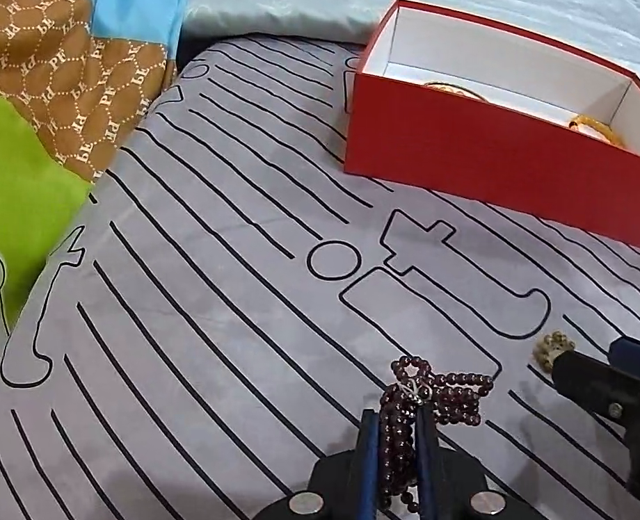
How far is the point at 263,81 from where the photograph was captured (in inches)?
12.53

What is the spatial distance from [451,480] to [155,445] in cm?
11.7

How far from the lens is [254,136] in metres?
0.27

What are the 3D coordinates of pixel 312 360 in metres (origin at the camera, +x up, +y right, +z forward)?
(-0.041, -0.004, 0.171)

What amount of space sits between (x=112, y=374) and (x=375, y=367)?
112 millimetres

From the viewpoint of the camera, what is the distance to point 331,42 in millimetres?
378

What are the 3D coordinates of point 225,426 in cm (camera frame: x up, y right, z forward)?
(-6.2, -3.8, 15.2)

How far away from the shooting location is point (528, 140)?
0.648 ft

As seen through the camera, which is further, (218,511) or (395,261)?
(395,261)

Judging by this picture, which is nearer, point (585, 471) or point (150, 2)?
point (585, 471)

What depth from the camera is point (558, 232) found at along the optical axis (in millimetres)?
227

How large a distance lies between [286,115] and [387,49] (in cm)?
11.4

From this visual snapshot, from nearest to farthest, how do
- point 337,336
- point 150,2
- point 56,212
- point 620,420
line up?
point 620,420 < point 337,336 < point 56,212 < point 150,2

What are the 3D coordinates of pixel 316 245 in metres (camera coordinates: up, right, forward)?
(0.007, -0.002, 0.211)

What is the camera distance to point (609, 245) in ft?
0.73

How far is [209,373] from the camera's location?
0.17 metres

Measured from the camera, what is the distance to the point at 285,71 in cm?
33.1

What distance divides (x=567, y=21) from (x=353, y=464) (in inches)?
25.22

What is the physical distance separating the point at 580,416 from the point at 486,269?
0.288 ft

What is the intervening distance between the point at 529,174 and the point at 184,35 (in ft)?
1.11

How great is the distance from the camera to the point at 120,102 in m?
0.33

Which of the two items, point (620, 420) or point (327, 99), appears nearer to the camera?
point (620, 420)

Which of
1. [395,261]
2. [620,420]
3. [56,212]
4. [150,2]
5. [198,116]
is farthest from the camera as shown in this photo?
[150,2]
